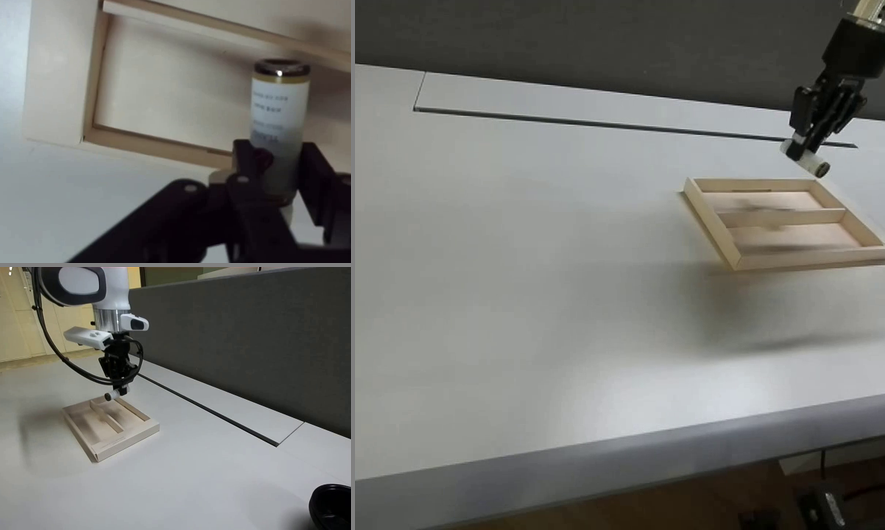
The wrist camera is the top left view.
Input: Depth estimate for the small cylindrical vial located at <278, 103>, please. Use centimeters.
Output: approximately 14.9 cm
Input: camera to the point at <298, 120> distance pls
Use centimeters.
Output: approximately 15.3 cm
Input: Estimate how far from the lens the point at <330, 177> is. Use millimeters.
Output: approximately 129 mm
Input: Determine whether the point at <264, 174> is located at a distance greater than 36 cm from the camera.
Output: no
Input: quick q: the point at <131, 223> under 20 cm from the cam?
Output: yes
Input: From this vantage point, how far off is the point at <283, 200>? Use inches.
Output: approximately 6.3 in
